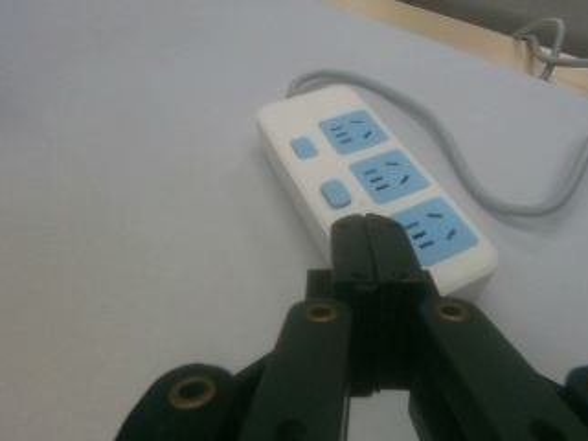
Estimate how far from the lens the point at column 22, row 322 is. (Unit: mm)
roughly 212 millimetres
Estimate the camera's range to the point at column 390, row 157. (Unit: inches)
roughly 8.9 inches
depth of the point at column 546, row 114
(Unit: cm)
roughly 28.8 centimetres
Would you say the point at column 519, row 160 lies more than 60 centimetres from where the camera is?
no
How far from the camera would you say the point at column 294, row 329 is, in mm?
roughly 68 millimetres
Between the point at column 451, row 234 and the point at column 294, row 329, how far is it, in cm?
roughly 14.7 centimetres
